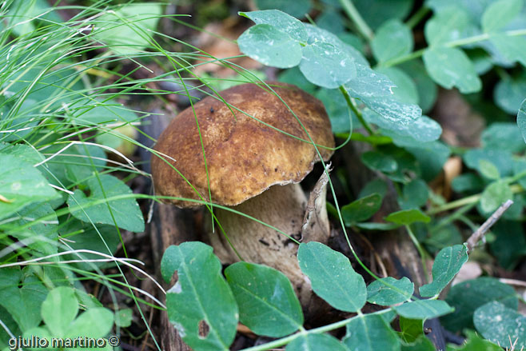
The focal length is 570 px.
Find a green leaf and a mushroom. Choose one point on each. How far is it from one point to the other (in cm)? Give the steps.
Green leaf: pixel (264, 299), depth ≈ 21.4 cm
Mushroom: pixel (249, 169), depth ≈ 24.0 cm
Difference in the image plane ≈ 5.0 cm
Depth difference = 24.0 - 21.4 = 2.6 cm
Distance = sqrt(difference in the image plane^2 + depth difference^2) = sqrt(5.0^2 + 2.6^2) = 5.6 cm
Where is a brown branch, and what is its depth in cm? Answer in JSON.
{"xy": [487, 225], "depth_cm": 26.6}
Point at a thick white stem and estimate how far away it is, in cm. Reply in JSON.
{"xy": [267, 238], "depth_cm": 27.8}
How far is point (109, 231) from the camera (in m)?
0.26
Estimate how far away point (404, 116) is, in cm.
25.2
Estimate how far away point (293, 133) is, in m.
0.25
